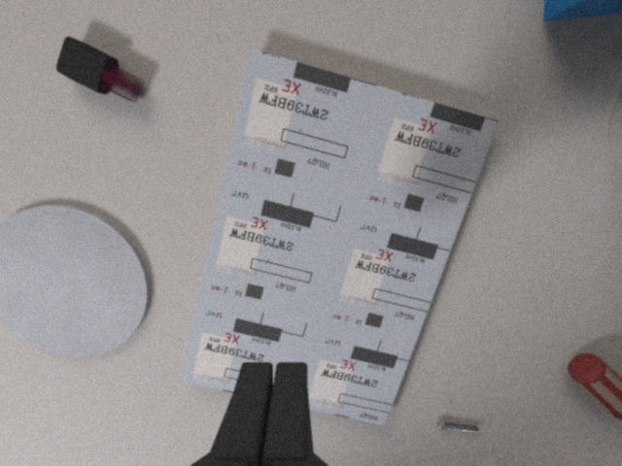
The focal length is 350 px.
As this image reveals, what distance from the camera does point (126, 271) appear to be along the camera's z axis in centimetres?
19.4

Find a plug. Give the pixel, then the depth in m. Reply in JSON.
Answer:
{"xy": [96, 70], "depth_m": 0.162}

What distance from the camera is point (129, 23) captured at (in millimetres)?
168

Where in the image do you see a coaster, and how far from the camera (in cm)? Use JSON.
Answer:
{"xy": [70, 281], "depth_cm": 19.5}

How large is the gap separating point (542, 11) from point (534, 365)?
0.20m

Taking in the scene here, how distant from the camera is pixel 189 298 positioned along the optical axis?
203 millimetres

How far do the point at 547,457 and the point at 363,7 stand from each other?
302mm

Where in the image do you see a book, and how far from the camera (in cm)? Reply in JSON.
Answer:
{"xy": [330, 232], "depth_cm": 18.3}

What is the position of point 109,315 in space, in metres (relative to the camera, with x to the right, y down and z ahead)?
(-0.117, 0.047, 0.200)

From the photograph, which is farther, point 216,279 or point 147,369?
point 147,369

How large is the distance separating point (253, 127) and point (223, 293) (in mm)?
90

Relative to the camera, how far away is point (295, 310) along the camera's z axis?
0.633ft

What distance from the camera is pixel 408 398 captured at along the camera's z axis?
22.1cm

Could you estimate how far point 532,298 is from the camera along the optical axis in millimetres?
206

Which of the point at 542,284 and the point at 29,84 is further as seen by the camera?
the point at 542,284

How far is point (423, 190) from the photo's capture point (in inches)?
7.03

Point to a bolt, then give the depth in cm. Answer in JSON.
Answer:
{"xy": [456, 426], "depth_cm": 22.1}

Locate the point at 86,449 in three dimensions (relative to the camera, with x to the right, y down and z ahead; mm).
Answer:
(-147, 142, 226)

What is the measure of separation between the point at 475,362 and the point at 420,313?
5.8 cm

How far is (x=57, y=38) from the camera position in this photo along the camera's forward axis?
0.556 feet
